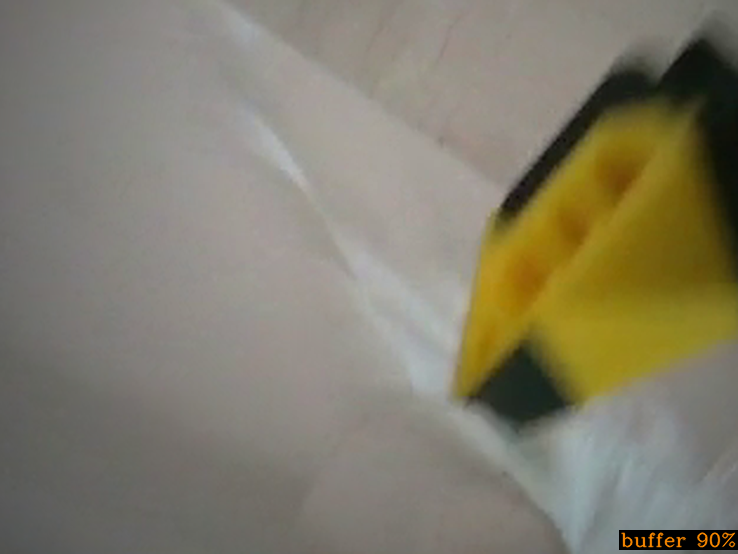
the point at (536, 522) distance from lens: 8.2 centimetres.
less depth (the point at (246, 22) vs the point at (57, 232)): The point at (57, 232).
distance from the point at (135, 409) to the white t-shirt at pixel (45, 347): 3.3 centimetres.
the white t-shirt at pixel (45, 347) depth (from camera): 28.3 centimetres.
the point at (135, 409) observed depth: 28.0 centimetres.
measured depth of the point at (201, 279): 30.5 centimetres.
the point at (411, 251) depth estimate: 32.8 centimetres.
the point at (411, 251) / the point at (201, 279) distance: 7.4 centimetres.
